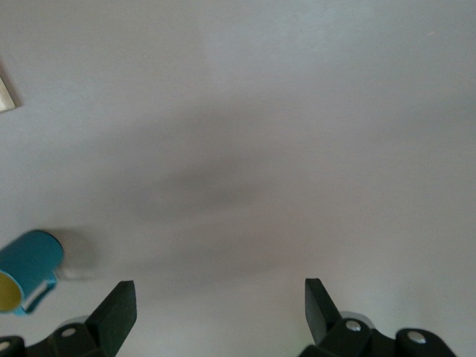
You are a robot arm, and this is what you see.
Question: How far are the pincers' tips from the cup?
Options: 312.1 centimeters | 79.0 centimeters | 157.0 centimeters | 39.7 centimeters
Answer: 39.7 centimeters

